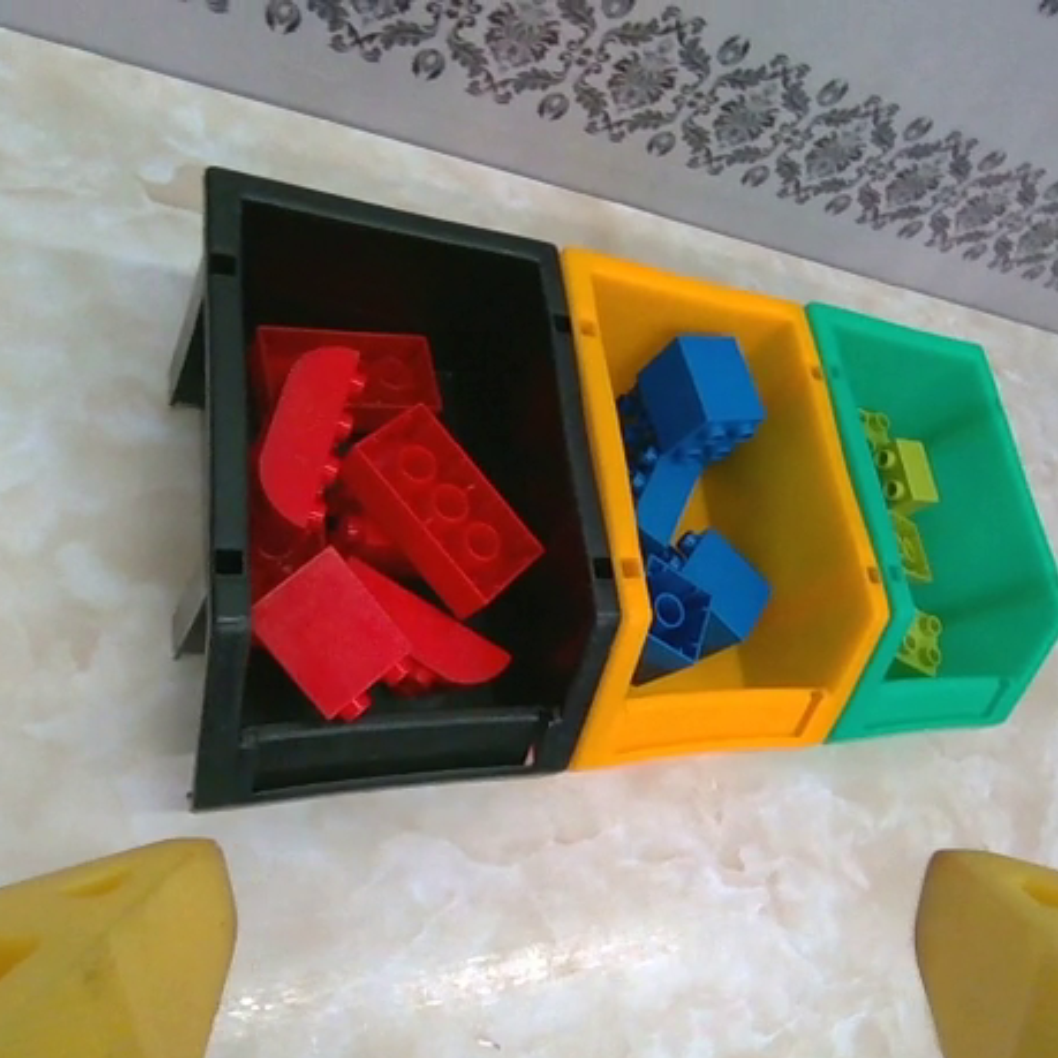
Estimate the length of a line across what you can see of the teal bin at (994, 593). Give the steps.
Physical size: about 18.1 cm
Edges: (932, 336), (951, 727)
Apparent size = sqrt((951 - 932)^2 + (727 - 336)^2) = 391 px
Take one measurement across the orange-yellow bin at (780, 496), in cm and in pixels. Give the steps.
Physical size: about 18.0 cm
Edges: (722, 288), (730, 749)
Apparent size = sqrt((730 - 722)^2 + (749 - 288)^2) = 461 px
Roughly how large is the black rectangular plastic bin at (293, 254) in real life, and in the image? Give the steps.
Physical size: about 18.4 cm
Edges: (351, 200), (414, 782)
Apparent size = sqrt((414 - 351)^2 + (782 - 200)^2) = 585 px
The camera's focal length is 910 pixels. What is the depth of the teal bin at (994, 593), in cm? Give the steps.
Depth = focal length * physical size / apparent size = 910 * 18.1 / 391 = 42.1 cm
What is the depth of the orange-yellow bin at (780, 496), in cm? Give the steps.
Depth = focal length * physical size / apparent size = 910 * 18.0 / 461 = 35.5 cm
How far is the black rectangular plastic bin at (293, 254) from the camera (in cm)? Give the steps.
Depth = focal length * physical size / apparent size = 910 * 18.4 / 585 = 28.6 cm
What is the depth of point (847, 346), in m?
0.400
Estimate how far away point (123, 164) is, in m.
0.338
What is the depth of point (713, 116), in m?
0.425
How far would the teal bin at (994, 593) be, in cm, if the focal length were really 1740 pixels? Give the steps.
Depth = focal length * physical size / apparent size = 1740 * 18.1 / 391 = 80.5 cm
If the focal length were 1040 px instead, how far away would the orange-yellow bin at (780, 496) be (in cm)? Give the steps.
Depth = focal length * physical size / apparent size = 1040 * 18.0 / 461 = 40.6 cm
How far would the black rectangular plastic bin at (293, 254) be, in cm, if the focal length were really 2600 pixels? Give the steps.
Depth = focal length * physical size / apparent size = 2600 * 18.4 / 585 = 81.8 cm
